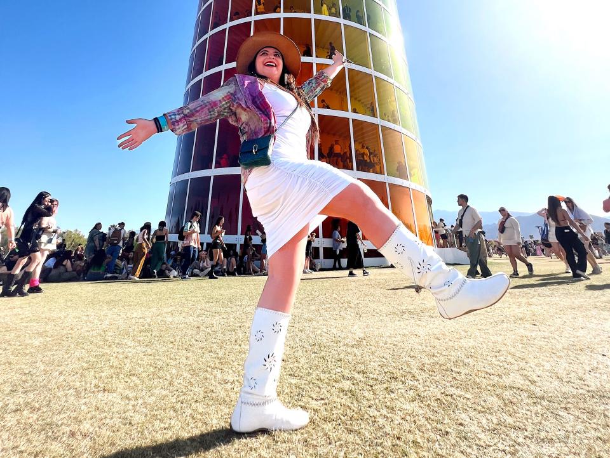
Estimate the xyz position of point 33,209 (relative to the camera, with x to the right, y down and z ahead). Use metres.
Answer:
(-4.86, -0.35, 5.32)

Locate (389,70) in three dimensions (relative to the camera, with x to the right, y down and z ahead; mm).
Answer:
(4600, -8662, 16234)

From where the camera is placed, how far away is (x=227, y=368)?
1821 mm

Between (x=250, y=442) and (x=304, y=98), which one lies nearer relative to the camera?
(x=250, y=442)

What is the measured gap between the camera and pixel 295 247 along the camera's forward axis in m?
1.31

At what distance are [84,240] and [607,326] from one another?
66824mm

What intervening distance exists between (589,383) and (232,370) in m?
1.86

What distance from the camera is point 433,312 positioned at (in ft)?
10.6

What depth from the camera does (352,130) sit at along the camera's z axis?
14195 millimetres

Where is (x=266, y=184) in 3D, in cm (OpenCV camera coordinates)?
(-17, -19, 128)

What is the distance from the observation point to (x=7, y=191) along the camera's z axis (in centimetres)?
520

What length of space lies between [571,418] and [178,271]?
11085mm

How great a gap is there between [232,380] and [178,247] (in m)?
13.0

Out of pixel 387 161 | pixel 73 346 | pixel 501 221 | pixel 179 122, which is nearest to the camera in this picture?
pixel 179 122

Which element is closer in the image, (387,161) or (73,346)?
(73,346)

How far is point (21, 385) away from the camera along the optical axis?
5.27 feet

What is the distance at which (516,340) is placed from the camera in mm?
2162

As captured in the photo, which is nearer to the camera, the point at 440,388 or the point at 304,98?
the point at 440,388

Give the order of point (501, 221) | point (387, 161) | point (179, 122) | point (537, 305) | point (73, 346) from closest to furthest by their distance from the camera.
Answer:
point (179, 122), point (73, 346), point (537, 305), point (501, 221), point (387, 161)

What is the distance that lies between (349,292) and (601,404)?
148 inches

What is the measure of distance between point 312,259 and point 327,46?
10.6 meters

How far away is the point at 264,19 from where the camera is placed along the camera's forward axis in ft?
47.5

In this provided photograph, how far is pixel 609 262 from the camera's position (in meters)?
12.0
